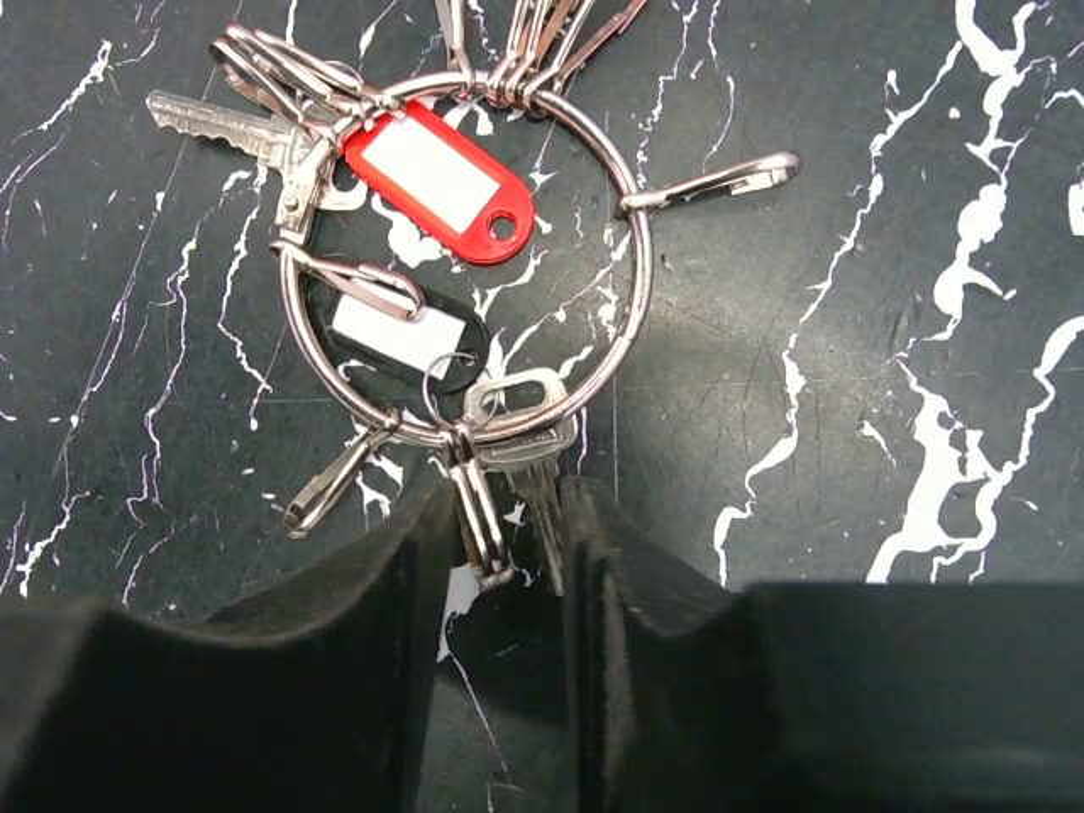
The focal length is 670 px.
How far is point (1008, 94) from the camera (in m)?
0.139
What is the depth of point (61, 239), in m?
0.163
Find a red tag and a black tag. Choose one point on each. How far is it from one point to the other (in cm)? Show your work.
Red tag: pixel (436, 182), depth ≈ 15.0 cm
Black tag: pixel (398, 339), depth ≈ 15.4 cm
Gap in the image plane ≈ 3.6 cm
Depth gap = 15.4 - 15.0 = 0.4 cm
Distance = sqrt(gap in the image plane^2 + depth gap^2) = sqrt(3.6^2 + 0.4^2) = 3.6 cm
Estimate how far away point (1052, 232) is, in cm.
14.0
